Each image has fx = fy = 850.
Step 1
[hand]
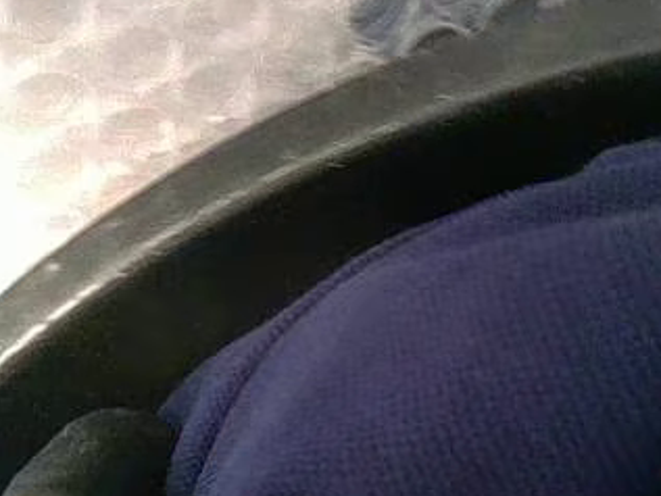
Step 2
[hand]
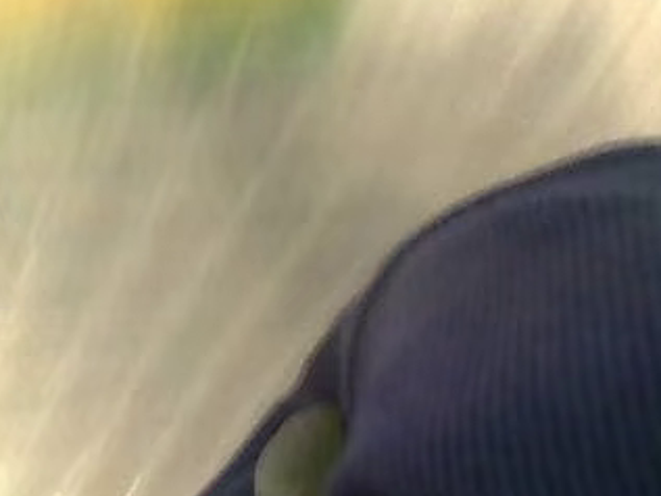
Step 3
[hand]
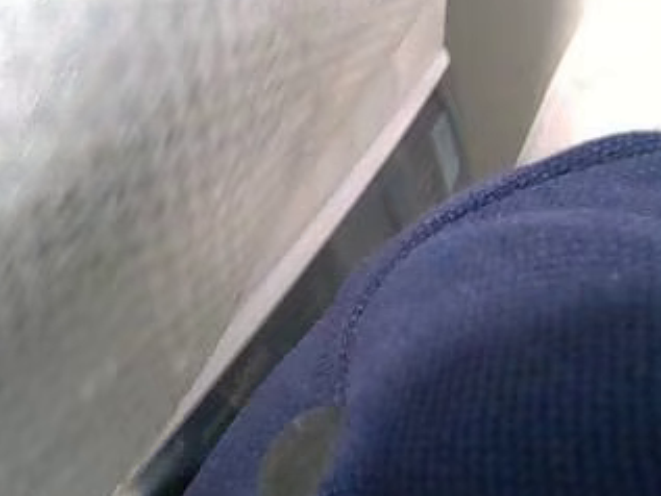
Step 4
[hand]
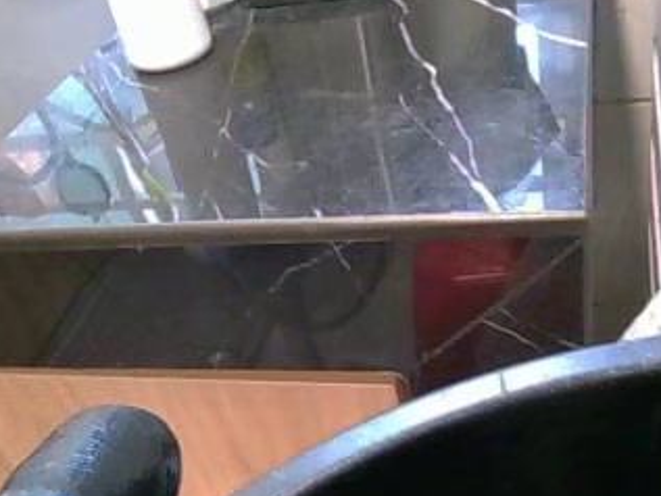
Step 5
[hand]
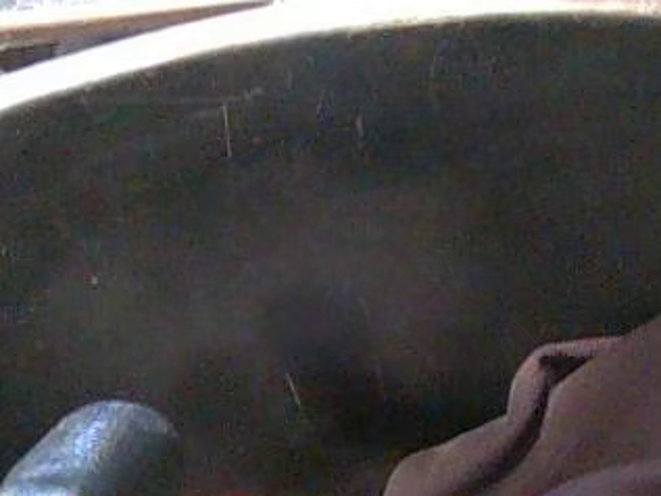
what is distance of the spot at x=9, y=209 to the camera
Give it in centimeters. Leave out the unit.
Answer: 14.6
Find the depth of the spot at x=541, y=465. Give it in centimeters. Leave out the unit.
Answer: 16.4
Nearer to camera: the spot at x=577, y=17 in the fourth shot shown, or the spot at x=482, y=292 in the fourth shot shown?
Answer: spot at x=482, y=292 in the fourth shot shown
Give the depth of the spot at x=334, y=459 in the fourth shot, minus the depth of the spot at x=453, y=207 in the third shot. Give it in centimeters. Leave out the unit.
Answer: 7.2
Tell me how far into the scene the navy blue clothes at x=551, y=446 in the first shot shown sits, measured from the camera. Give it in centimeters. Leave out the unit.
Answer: 5.2
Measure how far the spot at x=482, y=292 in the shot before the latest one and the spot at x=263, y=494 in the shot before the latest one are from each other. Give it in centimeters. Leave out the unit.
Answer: 24.5
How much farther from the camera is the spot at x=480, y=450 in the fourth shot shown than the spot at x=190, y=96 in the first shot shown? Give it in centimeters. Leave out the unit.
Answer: 7.2
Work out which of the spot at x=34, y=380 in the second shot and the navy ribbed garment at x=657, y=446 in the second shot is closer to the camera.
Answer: navy ribbed garment at x=657, y=446 in the second shot
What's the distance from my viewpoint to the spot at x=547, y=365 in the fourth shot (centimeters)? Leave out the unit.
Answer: 16.9
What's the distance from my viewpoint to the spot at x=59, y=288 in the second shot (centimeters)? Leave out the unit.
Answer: 10.0
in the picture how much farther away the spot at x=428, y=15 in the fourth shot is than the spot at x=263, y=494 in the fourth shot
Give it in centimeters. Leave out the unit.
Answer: 41.7
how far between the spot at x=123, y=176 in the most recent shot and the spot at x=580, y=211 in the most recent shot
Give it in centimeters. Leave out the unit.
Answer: 8.1
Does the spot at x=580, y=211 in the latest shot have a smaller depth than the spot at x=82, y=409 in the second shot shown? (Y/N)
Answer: N
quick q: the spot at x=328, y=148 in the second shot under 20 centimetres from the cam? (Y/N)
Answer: Y
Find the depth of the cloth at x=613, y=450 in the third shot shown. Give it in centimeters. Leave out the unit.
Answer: 5.2
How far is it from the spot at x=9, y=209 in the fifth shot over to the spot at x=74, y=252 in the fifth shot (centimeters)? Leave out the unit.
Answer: 1.5
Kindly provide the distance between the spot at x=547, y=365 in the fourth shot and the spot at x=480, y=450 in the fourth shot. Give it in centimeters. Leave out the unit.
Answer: 2.2
